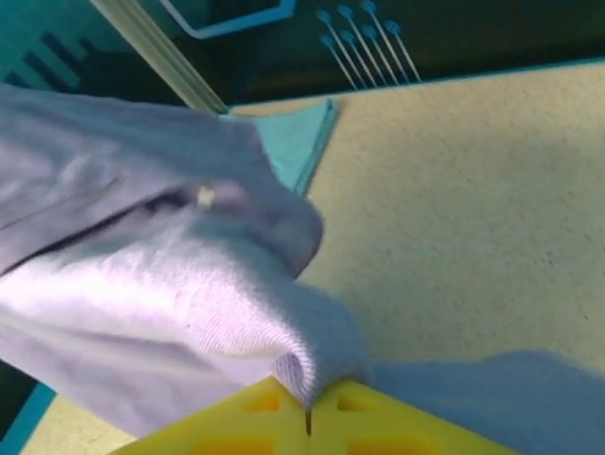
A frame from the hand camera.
Input: From the camera, how far is the point at [586, 174] in m?
Output: 0.552 meters.
Input: which is deeper the point at [268, 73] or the point at [398, 418]
Output: The point at [268, 73].
Input: Is the distance from the camera to the point at [429, 35] smaller than the distance from the camera to the point at [333, 64]? (yes/no)
Output: Yes.
Input: What's nearer the camera in this picture, the point at [417, 158] or the point at [285, 38]?
Output: The point at [417, 158].
Input: Find the distance between the point at [285, 38] and the point at [417, 158]. Use m.
Output: 0.298 meters.
